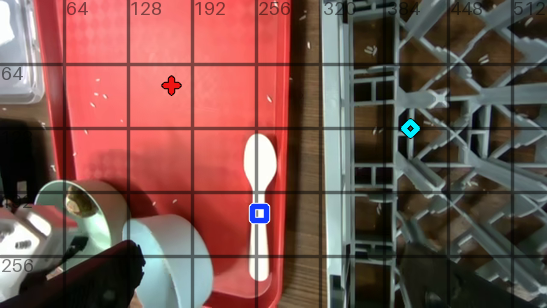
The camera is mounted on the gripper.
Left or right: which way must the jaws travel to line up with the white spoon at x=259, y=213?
left
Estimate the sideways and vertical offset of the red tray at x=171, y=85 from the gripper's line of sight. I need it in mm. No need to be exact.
left: 107, up: 14
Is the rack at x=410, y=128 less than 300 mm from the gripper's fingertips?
yes
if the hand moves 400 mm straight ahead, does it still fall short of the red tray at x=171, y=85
no
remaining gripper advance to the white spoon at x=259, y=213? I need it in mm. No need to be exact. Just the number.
157
